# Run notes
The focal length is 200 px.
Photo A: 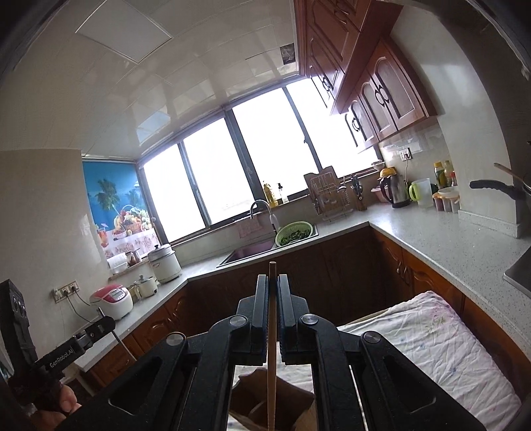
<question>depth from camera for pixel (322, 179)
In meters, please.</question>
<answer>It's about 1.60m away.</answer>
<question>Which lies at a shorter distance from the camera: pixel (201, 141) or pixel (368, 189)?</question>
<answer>The nearer one is pixel (368, 189).</answer>
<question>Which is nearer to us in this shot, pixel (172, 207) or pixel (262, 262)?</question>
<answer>I'd say pixel (262, 262).</answer>
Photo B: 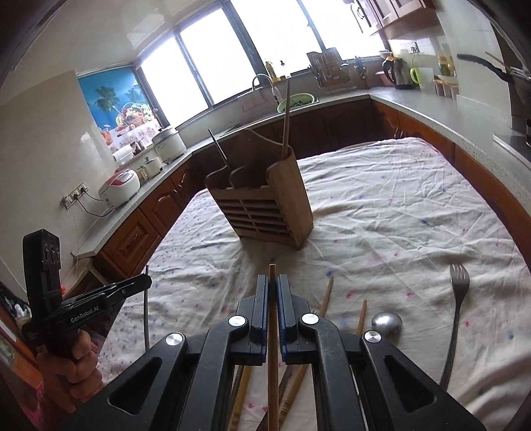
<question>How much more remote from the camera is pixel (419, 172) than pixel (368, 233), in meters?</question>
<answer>It's 0.05m deeper.</answer>
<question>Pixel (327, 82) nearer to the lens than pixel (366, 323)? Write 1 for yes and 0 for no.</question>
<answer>0</answer>
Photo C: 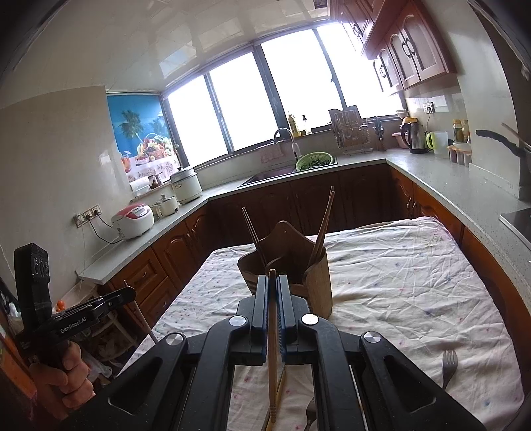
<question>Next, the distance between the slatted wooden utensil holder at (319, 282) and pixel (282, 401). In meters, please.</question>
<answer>Roughly 0.20m.</answer>
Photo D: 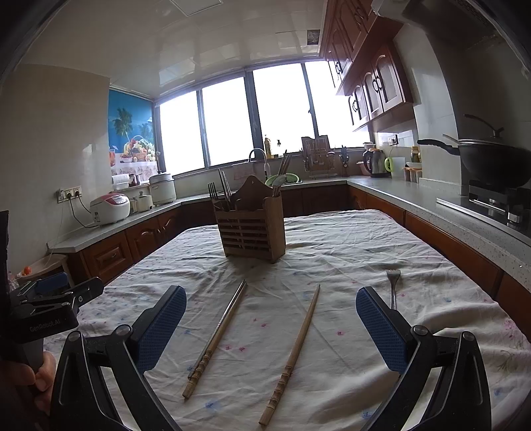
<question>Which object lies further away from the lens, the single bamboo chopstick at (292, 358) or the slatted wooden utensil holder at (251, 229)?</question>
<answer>The slatted wooden utensil holder is further away.</answer>
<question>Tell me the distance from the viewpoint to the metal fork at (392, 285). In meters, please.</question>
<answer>The metal fork at (392, 285) sits about 0.27m away.</answer>
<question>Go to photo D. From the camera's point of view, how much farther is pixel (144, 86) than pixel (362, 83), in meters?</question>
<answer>My estimate is 0.46m.</answer>
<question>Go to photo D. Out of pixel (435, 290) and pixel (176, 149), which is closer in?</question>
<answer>Looks like pixel (435, 290).</answer>
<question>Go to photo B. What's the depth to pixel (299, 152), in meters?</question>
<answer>It's 1.39m away.</answer>
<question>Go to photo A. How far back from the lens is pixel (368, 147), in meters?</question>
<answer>Somewhere near 1.35m.</answer>
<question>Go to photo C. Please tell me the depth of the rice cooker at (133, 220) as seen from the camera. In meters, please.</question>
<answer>Looks like 1.14m.</answer>
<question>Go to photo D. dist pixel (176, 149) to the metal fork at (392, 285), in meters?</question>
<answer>roughly 2.77m</answer>
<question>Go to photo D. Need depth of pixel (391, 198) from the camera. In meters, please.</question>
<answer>I'd estimate 0.68m.</answer>
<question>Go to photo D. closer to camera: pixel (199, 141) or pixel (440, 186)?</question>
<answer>The closer one is pixel (440, 186).</answer>
